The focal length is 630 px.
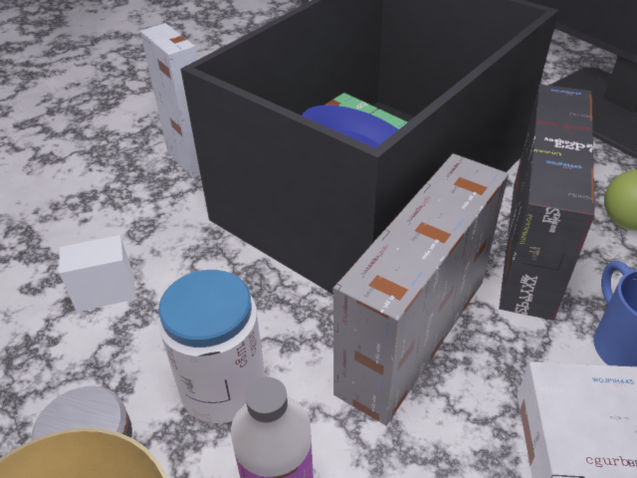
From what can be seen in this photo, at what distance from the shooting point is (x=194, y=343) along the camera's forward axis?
52.2cm

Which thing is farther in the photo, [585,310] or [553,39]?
[553,39]

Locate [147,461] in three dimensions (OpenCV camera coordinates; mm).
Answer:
(-137, 178, 500)

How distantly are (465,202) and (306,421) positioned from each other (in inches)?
10.03

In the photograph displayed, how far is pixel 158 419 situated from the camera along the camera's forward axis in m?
0.615

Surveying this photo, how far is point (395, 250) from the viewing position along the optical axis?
1.797 ft

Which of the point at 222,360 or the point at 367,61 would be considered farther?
the point at 367,61

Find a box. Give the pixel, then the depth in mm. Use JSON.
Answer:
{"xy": [549, 203], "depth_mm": 597}

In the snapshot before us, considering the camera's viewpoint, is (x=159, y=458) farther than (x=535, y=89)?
No

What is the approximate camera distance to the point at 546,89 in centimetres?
74.7

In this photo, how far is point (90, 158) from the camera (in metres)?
0.929

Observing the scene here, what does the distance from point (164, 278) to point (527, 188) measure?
1.397 ft

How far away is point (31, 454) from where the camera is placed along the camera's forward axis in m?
0.503

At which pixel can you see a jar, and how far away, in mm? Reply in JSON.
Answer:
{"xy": [211, 342], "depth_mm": 523}

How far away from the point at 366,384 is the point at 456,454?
10.7cm

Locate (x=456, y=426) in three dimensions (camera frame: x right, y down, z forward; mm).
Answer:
(133, 181, 604)

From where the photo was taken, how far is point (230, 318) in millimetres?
532

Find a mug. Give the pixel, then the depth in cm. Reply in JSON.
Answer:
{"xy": [618, 318], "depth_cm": 61.5}

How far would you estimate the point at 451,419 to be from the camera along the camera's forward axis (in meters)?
0.609

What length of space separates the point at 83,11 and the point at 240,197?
80.9 centimetres
